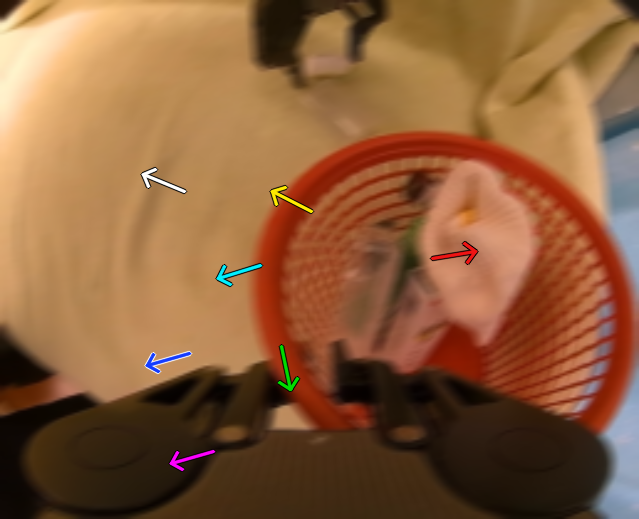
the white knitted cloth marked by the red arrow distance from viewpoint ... 11.2 cm
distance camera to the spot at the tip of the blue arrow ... 25.8 cm
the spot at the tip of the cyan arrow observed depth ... 25.3 cm
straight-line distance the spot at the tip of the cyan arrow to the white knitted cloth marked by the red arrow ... 23.2 cm
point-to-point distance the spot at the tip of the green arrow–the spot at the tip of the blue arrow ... 28.2 cm
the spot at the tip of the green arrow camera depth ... 8.0 cm
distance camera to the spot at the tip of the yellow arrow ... 25.3 cm
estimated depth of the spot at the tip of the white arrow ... 26.4 cm
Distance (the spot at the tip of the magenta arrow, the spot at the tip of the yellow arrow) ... 25.1 cm
